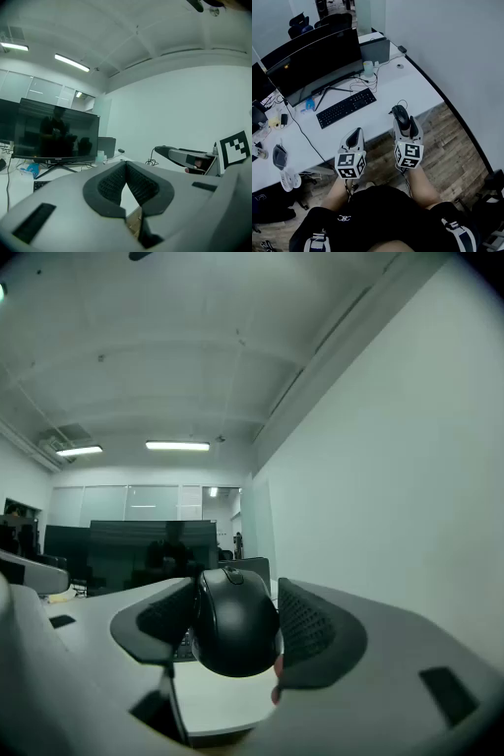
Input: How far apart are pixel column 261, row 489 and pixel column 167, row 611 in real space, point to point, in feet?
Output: 10.4ft
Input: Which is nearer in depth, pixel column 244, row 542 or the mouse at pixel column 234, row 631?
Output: the mouse at pixel column 234, row 631
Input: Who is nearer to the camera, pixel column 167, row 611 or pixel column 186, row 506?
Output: pixel column 167, row 611
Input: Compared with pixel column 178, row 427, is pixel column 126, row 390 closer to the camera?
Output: yep
